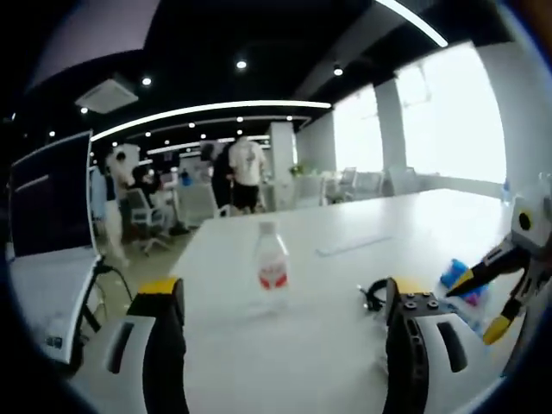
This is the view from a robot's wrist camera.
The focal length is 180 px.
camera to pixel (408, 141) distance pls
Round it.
Approximately 2.3m

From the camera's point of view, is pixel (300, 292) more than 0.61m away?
No

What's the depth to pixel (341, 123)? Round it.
Approximately 4.0m

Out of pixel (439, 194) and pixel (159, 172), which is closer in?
Pixel (439, 194)

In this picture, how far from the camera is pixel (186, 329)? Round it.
Approximately 0.2m

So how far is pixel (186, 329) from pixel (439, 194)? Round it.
Approximately 1.9m

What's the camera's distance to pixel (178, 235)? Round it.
Approximately 3.0m

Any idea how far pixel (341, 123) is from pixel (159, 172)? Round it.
Approximately 4.2m

